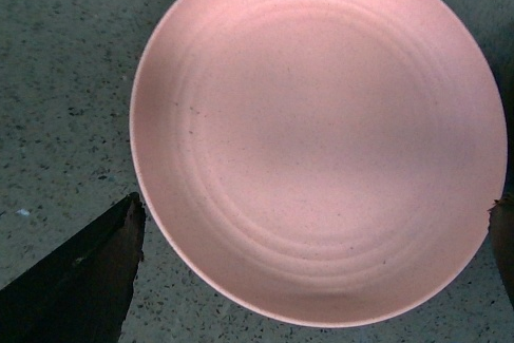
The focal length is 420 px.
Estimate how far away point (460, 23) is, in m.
0.27
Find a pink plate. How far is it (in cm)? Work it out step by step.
Position in the image: (319, 130)
Edge pixels: (131, 136), (505, 136)
Span in pixels = 505 - 131 = 374 px
Actual span ~ 22.1 cm
Distance from the camera = focal length * actual span / span in pixels = 420 * 22.1 / 374 = 24.8 cm
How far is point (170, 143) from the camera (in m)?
0.24
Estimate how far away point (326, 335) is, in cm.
23.1
